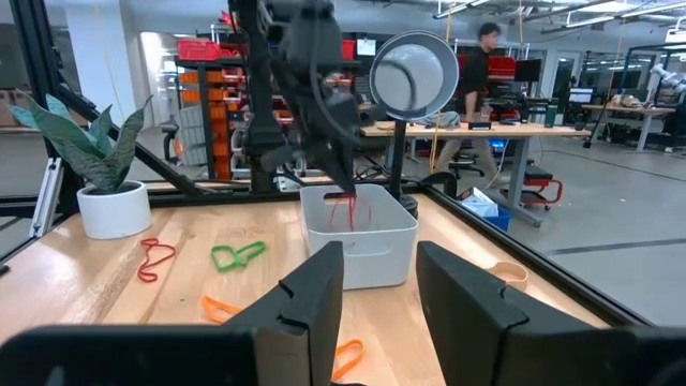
The lateral offset of the light grey bin at (x=379, y=242) from the gripper fingertips is 3 centimeters to the right.
The approach-axis offset between the TCP and the light grey bin at (x=379, y=242) is 27 centimeters.
